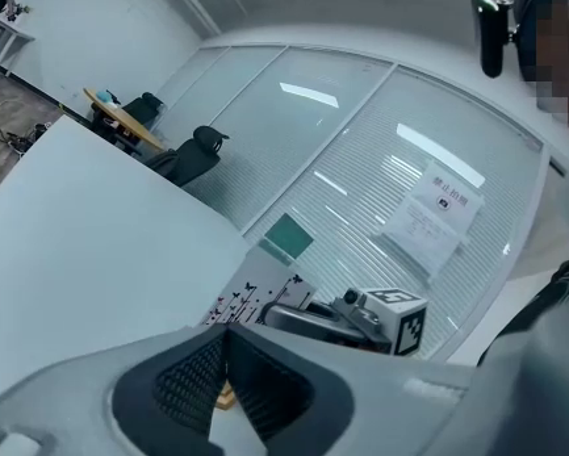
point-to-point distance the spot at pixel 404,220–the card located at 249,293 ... 991 millimeters
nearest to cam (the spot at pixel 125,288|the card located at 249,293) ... the card located at 249,293
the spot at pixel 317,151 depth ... 1218 millimeters
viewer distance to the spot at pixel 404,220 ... 949 millimeters
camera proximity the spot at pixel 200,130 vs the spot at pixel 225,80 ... the spot at pixel 200,130
